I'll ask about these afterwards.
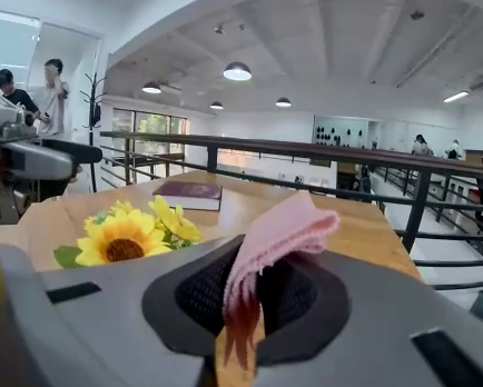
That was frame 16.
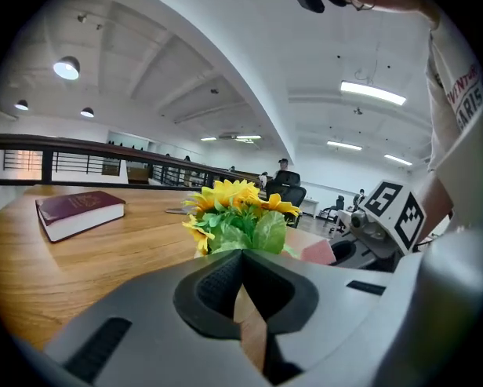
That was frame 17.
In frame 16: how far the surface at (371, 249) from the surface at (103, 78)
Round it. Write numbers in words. Two hundred ninety-seven centimetres
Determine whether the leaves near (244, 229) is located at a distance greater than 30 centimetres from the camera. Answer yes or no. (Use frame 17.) No
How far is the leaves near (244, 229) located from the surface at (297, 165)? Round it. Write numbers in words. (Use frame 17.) Five hundred fifty-four centimetres
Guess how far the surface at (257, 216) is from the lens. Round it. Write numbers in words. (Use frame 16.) Fifty-three centimetres
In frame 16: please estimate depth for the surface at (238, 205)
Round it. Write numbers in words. Sixty centimetres
